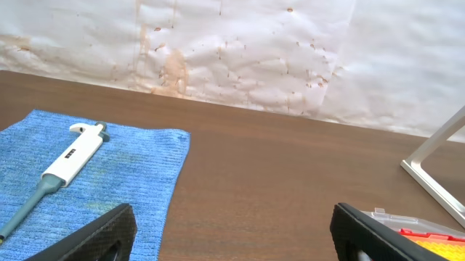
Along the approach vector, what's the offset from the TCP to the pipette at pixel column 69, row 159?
0.180m.
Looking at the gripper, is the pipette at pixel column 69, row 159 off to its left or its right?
Left.
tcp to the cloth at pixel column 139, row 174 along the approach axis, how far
0.198m.
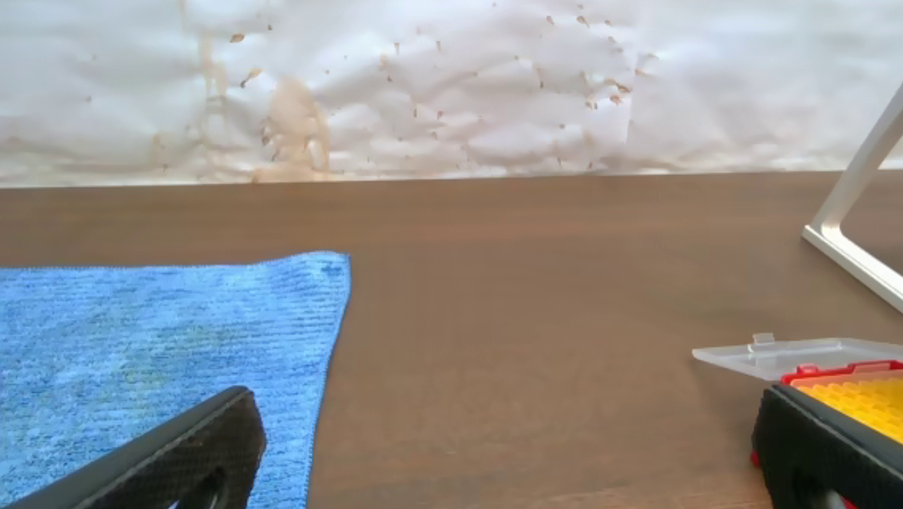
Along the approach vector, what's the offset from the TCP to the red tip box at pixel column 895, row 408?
0.131m.
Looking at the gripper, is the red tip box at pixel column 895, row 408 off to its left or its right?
Right.
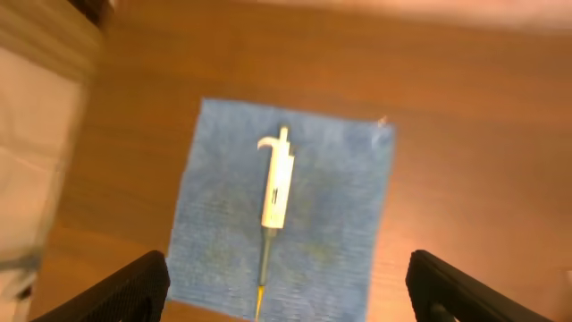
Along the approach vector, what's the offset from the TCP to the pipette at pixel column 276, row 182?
0.278m.
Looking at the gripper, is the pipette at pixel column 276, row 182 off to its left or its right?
Left.
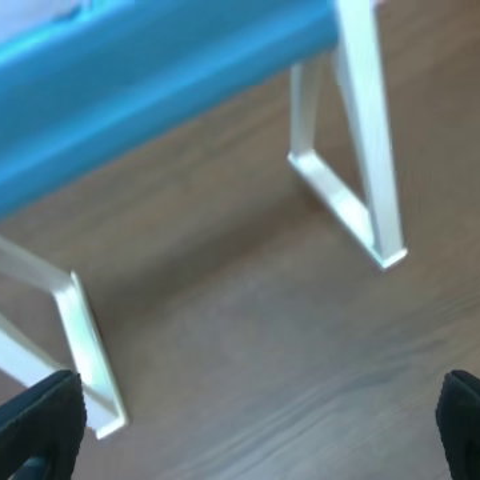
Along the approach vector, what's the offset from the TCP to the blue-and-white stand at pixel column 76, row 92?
0.138m.
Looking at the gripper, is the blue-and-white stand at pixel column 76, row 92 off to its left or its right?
Left.
